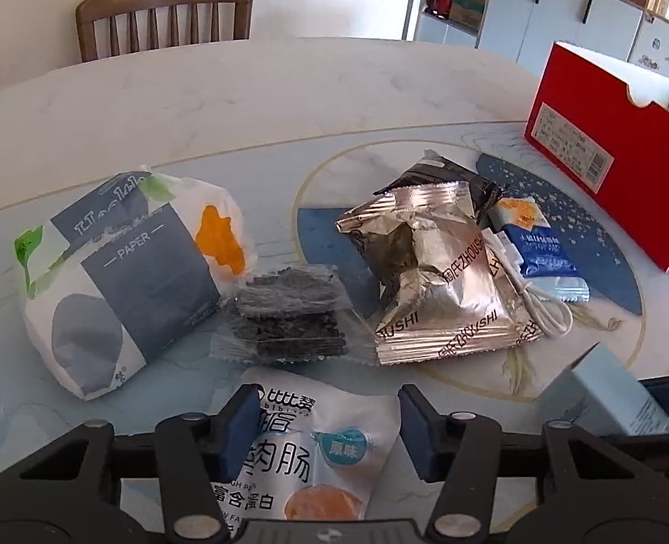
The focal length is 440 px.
Prompt: How far is the dark wrapped biscuit located at (x=284, y=318) from where the picture was taken? Give it in m.
Response: 0.176

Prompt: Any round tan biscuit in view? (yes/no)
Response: No.

Prompt: Which has the lower depth value, the surface at (x=235, y=298) or the red box?
Response: surface at (x=235, y=298)

Prompt: Point to the blue sachet, then give the depth in m.
Response: (x=540, y=244), 0.257 m

Prompt: From this vantage point, how far off is the white sausage pouch? Give it in m.
Response: 0.135

